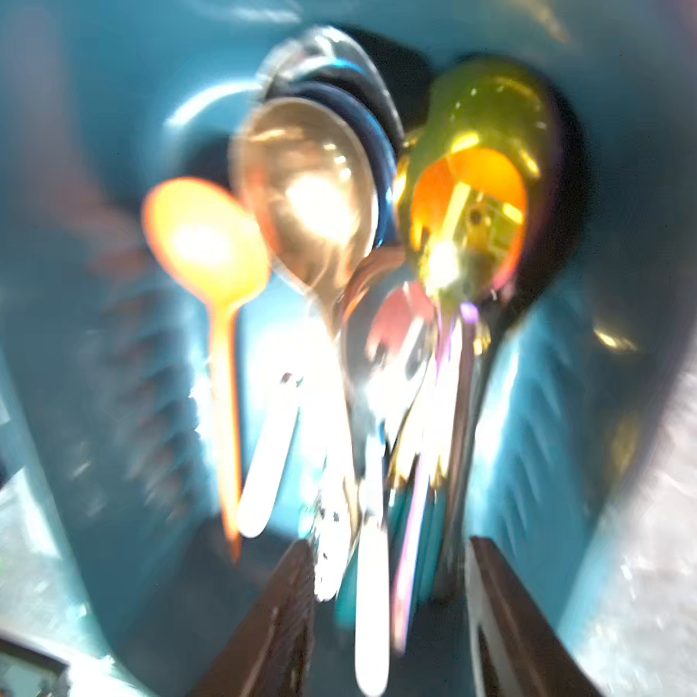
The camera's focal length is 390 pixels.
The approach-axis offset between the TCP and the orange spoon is 68 millimetres.
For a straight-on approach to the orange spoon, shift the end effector 62 millimetres to the left and 55 millimetres up.
